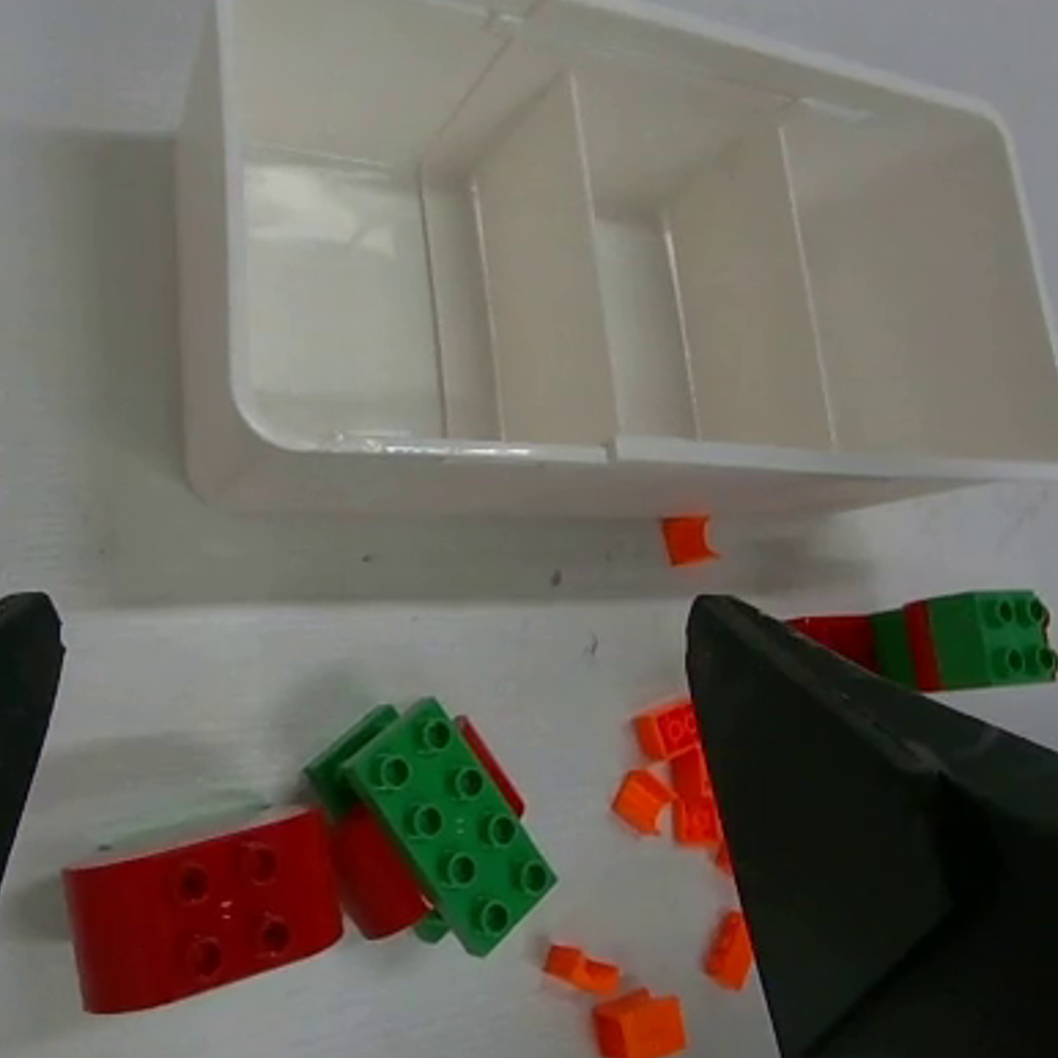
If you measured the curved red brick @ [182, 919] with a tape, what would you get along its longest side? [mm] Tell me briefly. About 61 mm.
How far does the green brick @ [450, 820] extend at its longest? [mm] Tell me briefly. 62 mm.
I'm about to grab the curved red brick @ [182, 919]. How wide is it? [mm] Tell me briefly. Just about 30 mm.
